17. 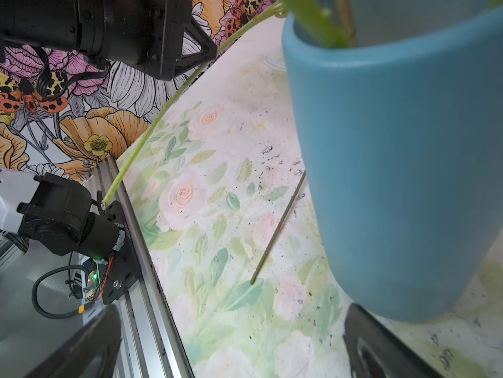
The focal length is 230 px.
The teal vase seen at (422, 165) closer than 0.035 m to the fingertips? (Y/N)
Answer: N.
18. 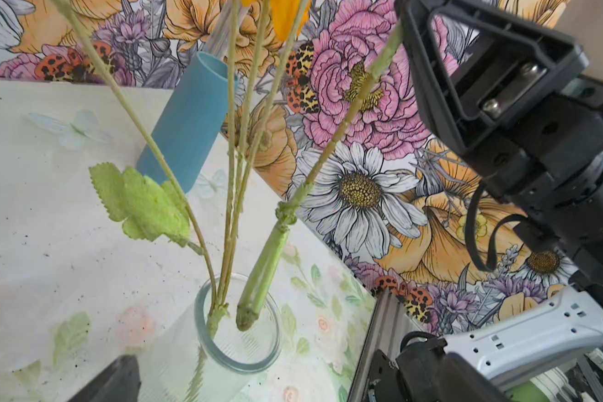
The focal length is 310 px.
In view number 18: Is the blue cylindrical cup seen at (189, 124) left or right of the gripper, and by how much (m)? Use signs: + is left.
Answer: 0.144
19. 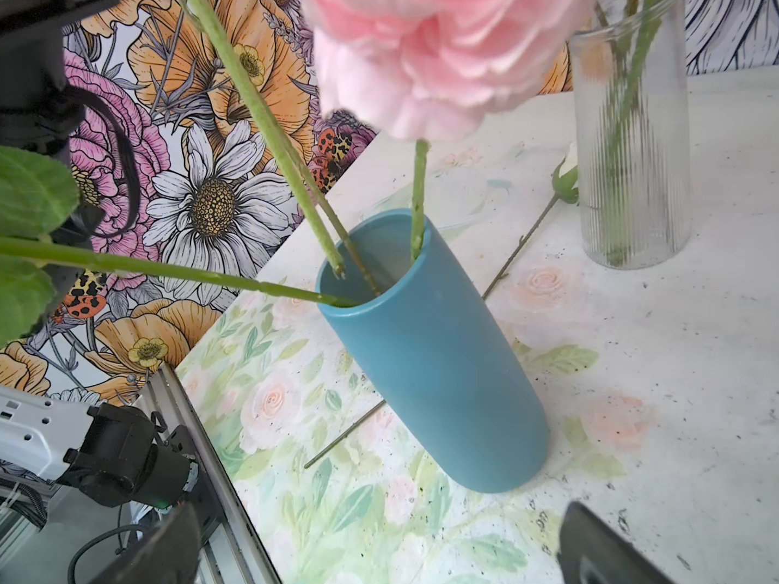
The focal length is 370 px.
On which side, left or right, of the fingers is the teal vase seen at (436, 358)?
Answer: right
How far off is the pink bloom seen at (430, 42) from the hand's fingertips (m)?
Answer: 0.103
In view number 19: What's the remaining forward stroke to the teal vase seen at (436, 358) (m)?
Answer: 0.098
